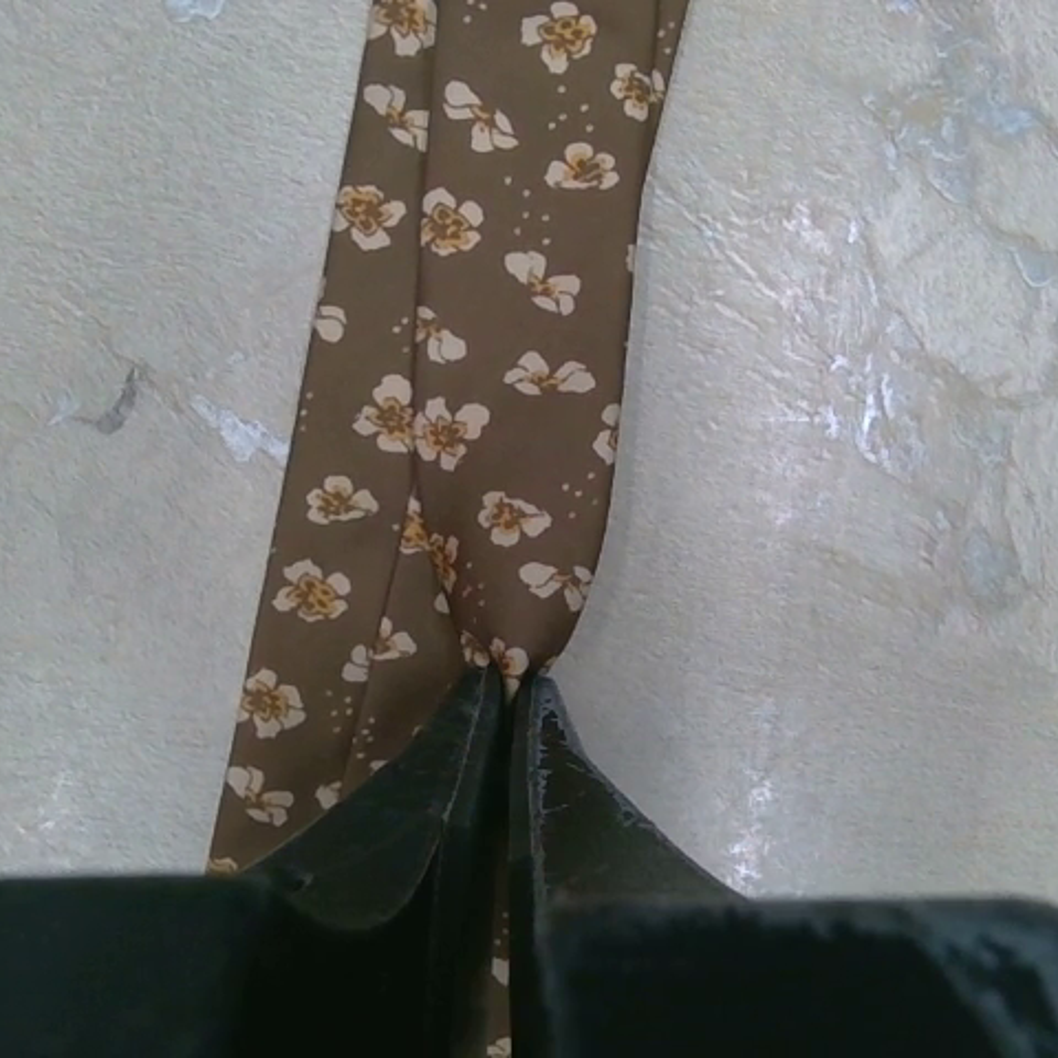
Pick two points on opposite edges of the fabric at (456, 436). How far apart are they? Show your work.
True span ≈ 5.1 cm
Edge pixels: (301, 407), (611, 466)
Span in the image = sqrt((611 - 301)^2 + (466 - 407)^2) = 316 px
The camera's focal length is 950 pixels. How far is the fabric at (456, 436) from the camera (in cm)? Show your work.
Distance = focal length * true span / span in the image = 950 * 5.1 / 316 = 15.3 cm
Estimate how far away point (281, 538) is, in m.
0.15
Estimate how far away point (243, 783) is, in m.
0.16
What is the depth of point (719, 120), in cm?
15.8
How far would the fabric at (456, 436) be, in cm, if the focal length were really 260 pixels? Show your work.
Distance = focal length * true span / span in the image = 260 * 5.1 / 316 = 4.2 cm
